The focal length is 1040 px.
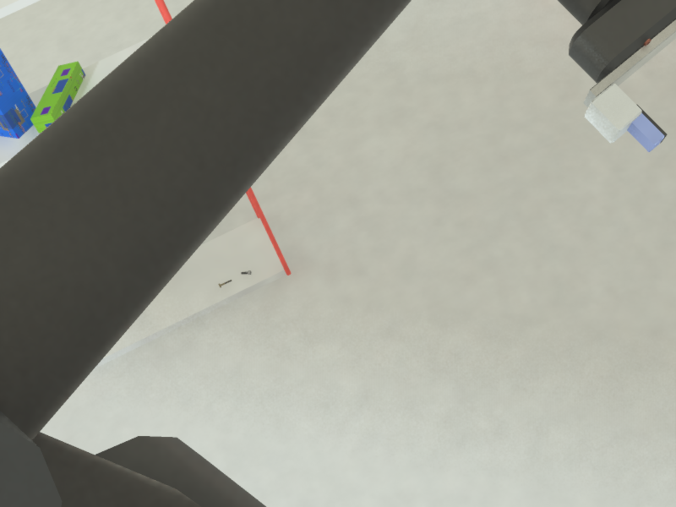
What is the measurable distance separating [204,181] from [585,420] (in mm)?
1538

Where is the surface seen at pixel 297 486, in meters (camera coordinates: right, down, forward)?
(-0.073, 0.426, 1.908)

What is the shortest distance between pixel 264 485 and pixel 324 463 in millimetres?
119

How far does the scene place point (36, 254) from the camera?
13.38 inches

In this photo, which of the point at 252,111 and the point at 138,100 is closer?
the point at 138,100

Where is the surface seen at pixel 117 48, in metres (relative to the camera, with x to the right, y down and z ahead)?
(-0.733, -0.679, 3.456)

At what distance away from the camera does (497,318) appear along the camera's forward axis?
2058 mm

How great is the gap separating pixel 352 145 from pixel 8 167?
2288 millimetres

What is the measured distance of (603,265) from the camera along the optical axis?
2.08 meters

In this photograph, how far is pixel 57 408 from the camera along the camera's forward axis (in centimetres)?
35.5

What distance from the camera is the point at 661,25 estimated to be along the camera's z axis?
605mm

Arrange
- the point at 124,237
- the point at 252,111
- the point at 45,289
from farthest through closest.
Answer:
the point at 252,111 > the point at 124,237 > the point at 45,289

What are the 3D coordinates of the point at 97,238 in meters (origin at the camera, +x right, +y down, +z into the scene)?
(-0.082, -0.005, 0.354)

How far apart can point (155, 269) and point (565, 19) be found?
2.55 metres

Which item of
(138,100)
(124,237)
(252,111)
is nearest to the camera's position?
(124,237)

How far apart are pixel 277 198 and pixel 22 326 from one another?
224.9cm

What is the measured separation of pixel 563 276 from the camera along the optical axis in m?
2.09

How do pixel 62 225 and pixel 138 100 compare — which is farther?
pixel 138 100

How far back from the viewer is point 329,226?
7.969ft

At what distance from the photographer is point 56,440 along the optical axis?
0.37 metres

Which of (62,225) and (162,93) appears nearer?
(62,225)

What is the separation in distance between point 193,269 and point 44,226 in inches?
83.11

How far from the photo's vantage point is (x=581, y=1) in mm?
613
